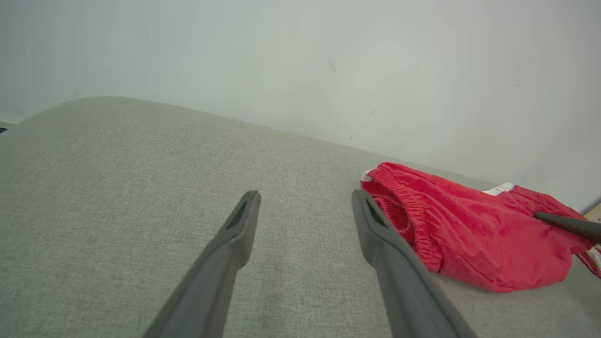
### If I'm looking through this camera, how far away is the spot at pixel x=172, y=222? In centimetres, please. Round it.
About 18 cm.

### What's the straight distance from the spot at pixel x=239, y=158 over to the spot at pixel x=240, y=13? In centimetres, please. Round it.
About 38 cm.

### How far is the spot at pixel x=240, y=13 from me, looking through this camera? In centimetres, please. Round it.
Estimated at 48 cm.

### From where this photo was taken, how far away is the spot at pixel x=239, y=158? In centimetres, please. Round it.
Its depth is about 27 cm.

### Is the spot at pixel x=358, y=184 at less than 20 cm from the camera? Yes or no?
no

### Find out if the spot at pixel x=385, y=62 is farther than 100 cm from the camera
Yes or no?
no

